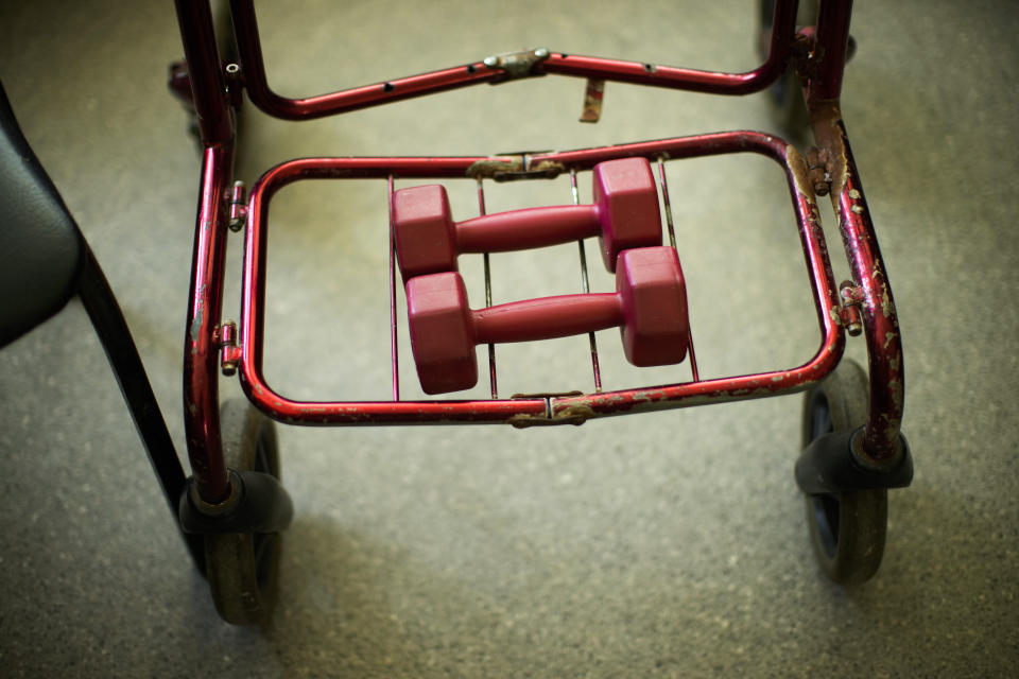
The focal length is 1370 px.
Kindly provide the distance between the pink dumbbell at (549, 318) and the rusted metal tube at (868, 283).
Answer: 21.2 cm
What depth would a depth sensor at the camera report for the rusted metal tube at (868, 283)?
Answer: 89.9 cm
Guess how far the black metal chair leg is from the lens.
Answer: 97.0 cm
